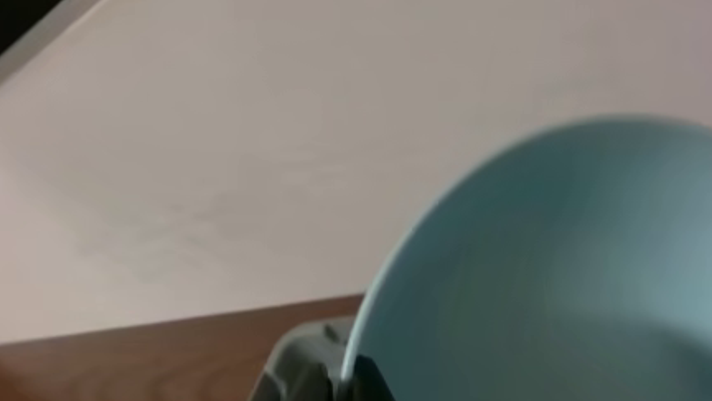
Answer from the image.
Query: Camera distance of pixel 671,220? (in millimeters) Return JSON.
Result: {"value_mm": 134}
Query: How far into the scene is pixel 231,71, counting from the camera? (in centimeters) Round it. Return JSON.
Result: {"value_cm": 42}
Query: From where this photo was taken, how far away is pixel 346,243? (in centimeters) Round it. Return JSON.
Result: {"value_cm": 51}
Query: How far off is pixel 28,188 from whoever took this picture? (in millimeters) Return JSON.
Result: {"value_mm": 627}
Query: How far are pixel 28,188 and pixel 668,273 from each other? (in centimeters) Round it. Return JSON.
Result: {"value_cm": 68}
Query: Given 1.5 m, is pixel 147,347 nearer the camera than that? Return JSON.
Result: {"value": true}
